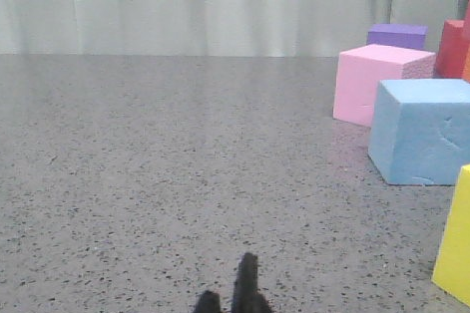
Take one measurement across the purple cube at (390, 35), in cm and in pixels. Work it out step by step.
Physical span ≈ 6.0 cm
Endpoints: (368, 34), (425, 37)
Span in pixels = √((425 - 368)² + (37 - 34)²) = 57 px
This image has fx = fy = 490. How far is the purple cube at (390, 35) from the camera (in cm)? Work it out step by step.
Distance from the camera = focal length · physical span / span in pixels = 490 · 6.0 / 57 = 51.6 cm
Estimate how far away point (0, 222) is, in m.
0.29
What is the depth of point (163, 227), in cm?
28.6
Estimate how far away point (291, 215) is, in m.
0.30
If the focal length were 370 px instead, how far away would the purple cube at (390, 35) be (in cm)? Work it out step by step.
Distance from the camera = focal length · physical span / span in pixels = 370 · 6.0 / 57 = 38.9 cm
